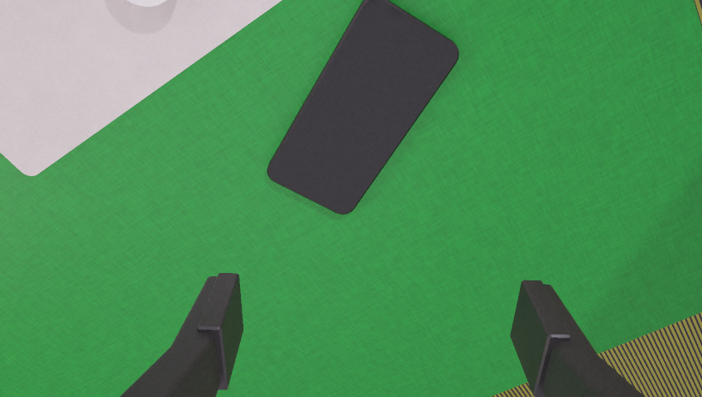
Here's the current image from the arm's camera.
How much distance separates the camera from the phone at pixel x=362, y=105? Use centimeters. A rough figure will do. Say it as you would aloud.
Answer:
Thirty-five centimetres.
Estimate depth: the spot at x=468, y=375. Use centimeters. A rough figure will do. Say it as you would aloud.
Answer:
Fifty centimetres.
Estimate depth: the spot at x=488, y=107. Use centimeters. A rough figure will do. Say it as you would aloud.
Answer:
Thirty-six centimetres.
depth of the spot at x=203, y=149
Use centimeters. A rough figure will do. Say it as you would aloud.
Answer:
Thirty-eight centimetres.
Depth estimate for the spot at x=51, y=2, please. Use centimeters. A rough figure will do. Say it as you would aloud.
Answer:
Thirty-three centimetres.
